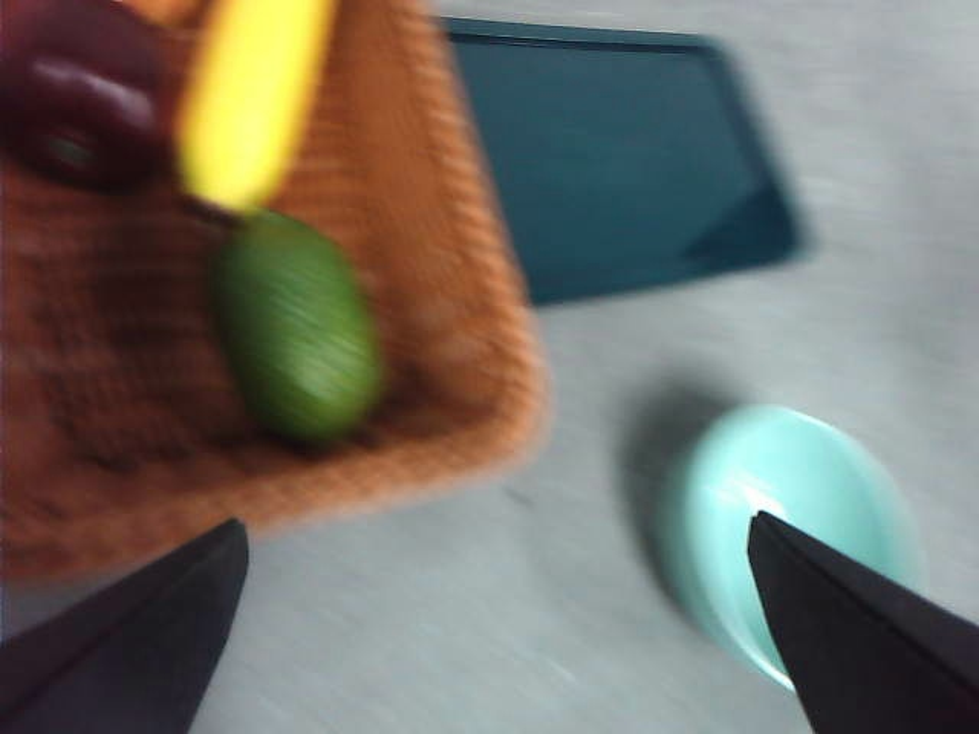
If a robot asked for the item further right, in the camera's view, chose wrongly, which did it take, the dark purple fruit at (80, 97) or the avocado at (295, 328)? The dark purple fruit.
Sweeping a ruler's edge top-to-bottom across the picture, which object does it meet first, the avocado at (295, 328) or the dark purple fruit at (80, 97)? The dark purple fruit.
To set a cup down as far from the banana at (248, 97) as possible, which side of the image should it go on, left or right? Right.
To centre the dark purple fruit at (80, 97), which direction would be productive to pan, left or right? Left.
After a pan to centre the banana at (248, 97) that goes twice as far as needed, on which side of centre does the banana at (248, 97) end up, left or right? Right.
